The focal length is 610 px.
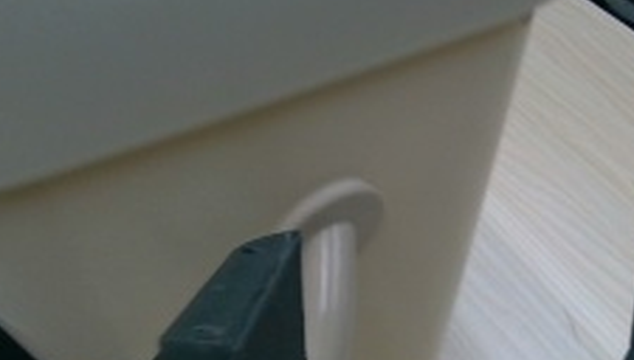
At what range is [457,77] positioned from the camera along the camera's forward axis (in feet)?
0.488

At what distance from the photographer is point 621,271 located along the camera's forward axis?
399 millimetres

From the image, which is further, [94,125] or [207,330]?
[94,125]

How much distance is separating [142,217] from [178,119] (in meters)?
0.028

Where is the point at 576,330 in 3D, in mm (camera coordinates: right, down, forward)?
(167, 97, 369)

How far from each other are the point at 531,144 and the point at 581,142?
0.147 ft

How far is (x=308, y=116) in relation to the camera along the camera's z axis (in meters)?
0.135

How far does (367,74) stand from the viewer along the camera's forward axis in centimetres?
13.5

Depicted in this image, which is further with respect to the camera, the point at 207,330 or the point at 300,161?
the point at 300,161

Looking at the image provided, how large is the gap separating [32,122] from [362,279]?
0.348 ft

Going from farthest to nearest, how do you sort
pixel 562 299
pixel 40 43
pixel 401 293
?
pixel 562 299 → pixel 401 293 → pixel 40 43

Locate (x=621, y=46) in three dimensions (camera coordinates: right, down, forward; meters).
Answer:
(0.310, -0.138, 0.598)

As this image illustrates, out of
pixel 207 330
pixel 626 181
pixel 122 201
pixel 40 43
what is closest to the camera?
pixel 207 330

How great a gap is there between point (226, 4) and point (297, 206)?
5.7 centimetres

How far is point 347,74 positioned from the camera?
0.128 meters

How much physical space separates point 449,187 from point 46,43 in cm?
11.4

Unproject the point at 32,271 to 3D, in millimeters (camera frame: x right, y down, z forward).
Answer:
(-57, 19, 133)

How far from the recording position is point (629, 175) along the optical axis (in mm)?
467

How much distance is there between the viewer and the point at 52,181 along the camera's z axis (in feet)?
0.390

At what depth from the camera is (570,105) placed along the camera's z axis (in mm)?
533

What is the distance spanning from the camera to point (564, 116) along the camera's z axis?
20.59 inches

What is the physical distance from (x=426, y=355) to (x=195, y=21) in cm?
19.6

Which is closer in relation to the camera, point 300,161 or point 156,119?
point 156,119
